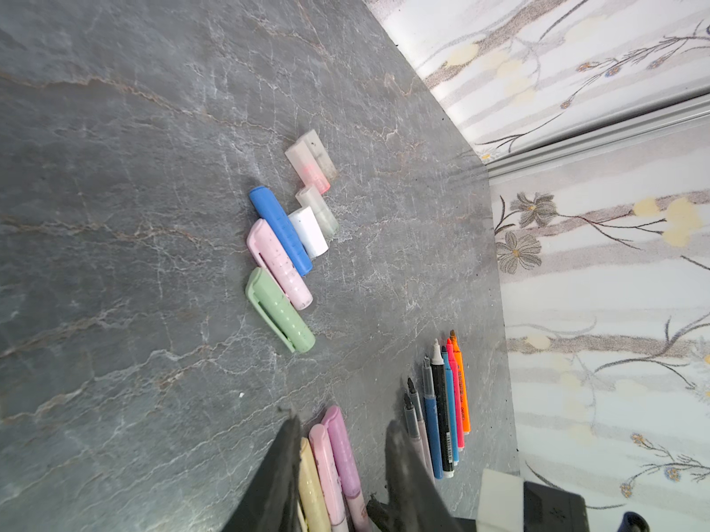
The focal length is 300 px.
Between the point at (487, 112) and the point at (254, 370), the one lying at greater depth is the point at (487, 112).
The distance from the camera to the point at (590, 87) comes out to 56.1 centimetres.
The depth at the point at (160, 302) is 12.8 centimetres.
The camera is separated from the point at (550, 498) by 14.6 centimetres.
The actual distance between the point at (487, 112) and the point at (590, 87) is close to 17.5 centimetres.
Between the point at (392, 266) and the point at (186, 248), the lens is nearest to the point at (186, 248).
